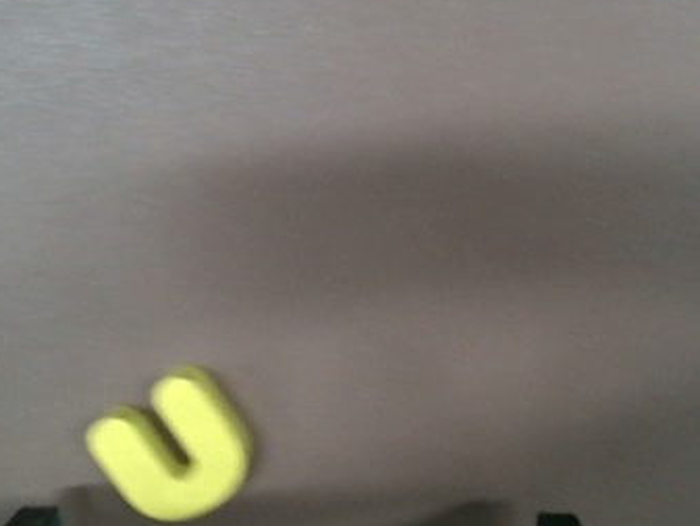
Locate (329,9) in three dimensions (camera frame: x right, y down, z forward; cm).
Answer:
(-0.4, -4.5, 14.1)

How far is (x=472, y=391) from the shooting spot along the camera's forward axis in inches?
6.01

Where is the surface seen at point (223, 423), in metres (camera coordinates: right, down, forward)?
(-0.023, 0.029, 0.147)

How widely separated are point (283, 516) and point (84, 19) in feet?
0.33

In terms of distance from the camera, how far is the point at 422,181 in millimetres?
146

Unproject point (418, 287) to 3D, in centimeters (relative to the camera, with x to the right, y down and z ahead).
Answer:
(1.3, 0.5, 14.9)

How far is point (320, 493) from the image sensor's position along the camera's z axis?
0.16 meters

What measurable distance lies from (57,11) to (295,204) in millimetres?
54

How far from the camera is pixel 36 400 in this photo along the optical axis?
15.3cm

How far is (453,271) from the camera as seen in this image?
5.86 inches

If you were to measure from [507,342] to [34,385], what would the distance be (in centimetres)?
8.9

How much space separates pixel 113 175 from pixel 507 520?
9.9 centimetres

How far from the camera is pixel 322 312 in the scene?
150mm

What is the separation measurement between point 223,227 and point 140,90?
1.12 inches

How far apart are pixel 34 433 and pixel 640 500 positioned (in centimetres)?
11.7

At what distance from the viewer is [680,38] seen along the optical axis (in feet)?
0.47

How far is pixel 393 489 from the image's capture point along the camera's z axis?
0.512 ft

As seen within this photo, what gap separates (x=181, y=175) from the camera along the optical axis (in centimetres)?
14.6
